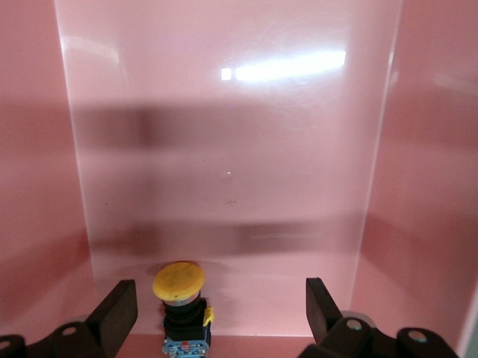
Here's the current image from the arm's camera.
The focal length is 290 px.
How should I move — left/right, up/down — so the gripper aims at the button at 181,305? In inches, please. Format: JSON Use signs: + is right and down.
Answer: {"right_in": -1.2, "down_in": 1.5}
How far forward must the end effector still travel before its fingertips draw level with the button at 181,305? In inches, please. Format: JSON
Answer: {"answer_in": 1.7}
